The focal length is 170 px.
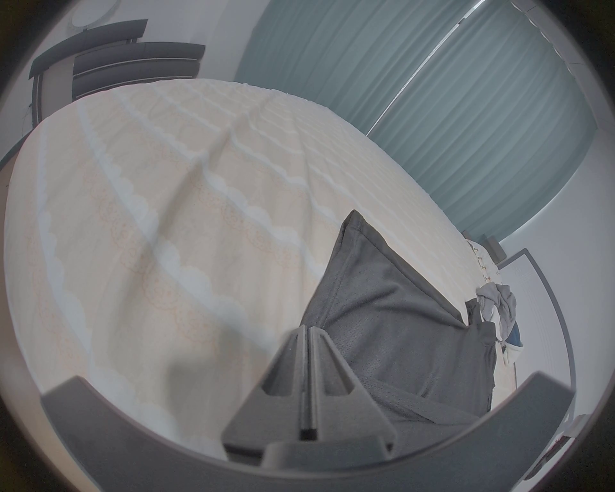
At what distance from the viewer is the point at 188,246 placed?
98 mm

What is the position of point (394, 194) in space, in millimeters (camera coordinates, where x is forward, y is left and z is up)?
(408, -237, 141)

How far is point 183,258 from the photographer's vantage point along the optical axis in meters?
0.092

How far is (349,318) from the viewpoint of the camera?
126 millimetres

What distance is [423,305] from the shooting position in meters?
0.172

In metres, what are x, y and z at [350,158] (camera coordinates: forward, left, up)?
(0.388, -0.111, 0.226)

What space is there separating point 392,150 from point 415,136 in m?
0.232

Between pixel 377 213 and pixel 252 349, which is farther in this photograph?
pixel 377 213

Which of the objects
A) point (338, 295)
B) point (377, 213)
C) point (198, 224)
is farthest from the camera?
point (377, 213)

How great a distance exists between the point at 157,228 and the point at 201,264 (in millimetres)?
41

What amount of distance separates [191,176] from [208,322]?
123mm

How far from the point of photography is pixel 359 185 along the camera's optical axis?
30.1 cm

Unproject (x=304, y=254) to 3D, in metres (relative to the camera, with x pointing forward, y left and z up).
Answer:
(0.142, 0.002, -0.007)

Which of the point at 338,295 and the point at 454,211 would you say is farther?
the point at 454,211

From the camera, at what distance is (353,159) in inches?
15.59

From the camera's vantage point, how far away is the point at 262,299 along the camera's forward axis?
0.105 meters

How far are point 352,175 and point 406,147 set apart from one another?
1.285 meters

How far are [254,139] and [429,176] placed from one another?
154.5cm

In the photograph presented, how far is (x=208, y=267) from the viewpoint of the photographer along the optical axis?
0.323ft

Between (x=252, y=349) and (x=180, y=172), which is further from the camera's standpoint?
(x=180, y=172)

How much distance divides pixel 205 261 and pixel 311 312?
81 millimetres

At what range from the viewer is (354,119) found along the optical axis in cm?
117.1

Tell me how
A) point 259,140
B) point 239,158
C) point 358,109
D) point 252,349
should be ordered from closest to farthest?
point 252,349
point 239,158
point 259,140
point 358,109
